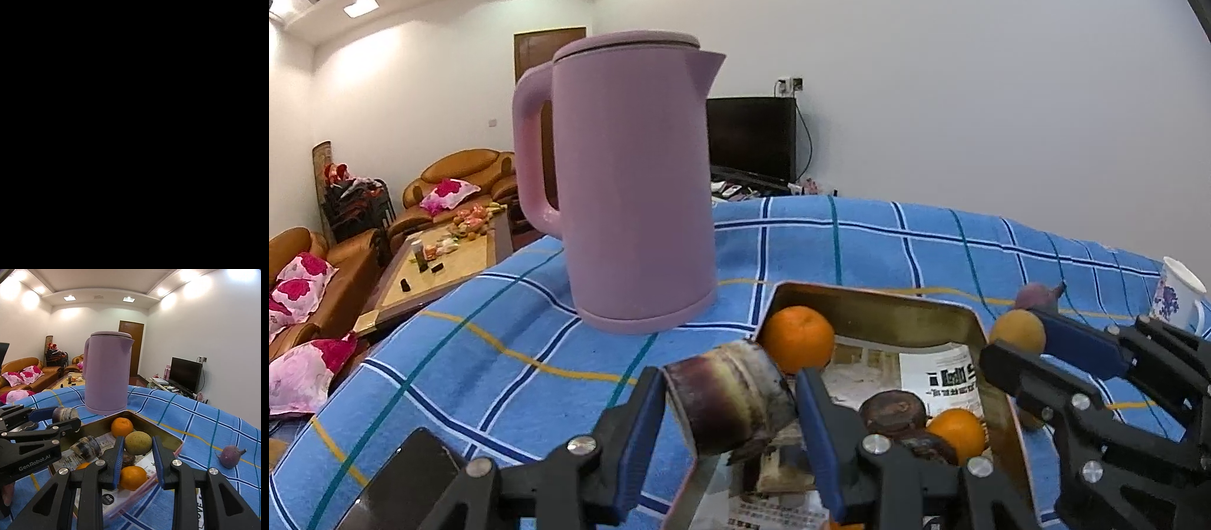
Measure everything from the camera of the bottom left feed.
**Question:** Measure how far the purple fruit located at (229,456) and the yellow-green round fruit located at (138,442) are from each other.
[a] 11.5 centimeters
[b] 21.3 centimeters
**Answer:** b

**Question:** Please determine how far apart the surface at (85,414) and the surface at (100,383) are.
[a] 9.7 centimeters
[b] 15.8 centimeters
**Answer:** a

**Question:** Depth of the surface at (173,427) from the viewer?
[a] 30.1 centimeters
[b] 12.9 centimeters
[c] 19.7 centimeters
**Answer:** a

**Question:** How much more depth does the surface at (85,414) have than the surface at (213,466)?
[a] 6.5 centimeters
[b] 14.8 centimeters
[c] 9.8 centimeters
**Answer:** b

**Question:** Distance, the surface at (147,337) to the surface at (143,343)?
[a] 10.4 centimeters
[b] 20.9 centimeters
[c] 42.2 centimeters
**Answer:** c

**Question:** Let me know the depth of the purple fruit located at (229,456).
[a] 35.6 centimeters
[b] 7.8 centimeters
[c] 16.7 centimeters
[d] 3.7 centimeters
**Answer:** c

